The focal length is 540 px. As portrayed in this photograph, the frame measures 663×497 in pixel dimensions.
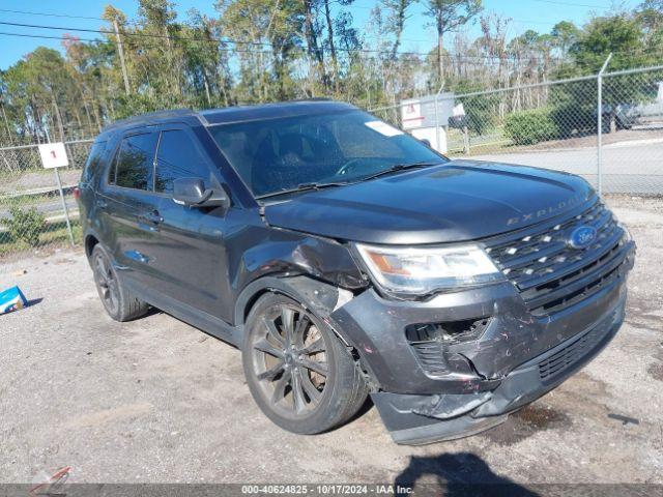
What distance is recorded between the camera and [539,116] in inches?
867

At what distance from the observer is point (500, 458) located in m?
2.71

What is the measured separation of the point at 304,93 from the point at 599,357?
3215 centimetres

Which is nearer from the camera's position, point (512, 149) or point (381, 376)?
point (381, 376)

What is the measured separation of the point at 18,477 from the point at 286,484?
159 cm

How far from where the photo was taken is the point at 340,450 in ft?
9.66

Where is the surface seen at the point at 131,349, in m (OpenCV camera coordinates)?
(-1.81, 0.91, 4.87)

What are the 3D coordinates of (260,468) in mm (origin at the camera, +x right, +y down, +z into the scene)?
(-380, 1179, 2893)

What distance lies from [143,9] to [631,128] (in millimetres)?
23693

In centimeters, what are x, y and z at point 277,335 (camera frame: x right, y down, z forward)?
(-31, 50, 311)

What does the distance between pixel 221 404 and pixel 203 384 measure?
39 cm

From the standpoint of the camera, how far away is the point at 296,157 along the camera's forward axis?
11.8ft

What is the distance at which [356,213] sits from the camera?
265 centimetres

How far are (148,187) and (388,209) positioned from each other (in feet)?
7.72

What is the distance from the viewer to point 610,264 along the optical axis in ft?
9.34

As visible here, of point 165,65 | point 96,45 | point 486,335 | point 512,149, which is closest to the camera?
point 486,335

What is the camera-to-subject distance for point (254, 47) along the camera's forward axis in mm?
34375

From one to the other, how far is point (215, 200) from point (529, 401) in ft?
6.74

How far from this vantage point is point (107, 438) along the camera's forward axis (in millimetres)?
3395

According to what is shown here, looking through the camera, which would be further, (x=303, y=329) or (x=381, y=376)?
(x=303, y=329)

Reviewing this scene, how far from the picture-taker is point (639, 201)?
340 inches

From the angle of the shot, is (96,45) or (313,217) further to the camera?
(96,45)

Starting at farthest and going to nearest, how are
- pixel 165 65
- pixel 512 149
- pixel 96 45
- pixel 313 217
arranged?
1. pixel 96 45
2. pixel 165 65
3. pixel 512 149
4. pixel 313 217
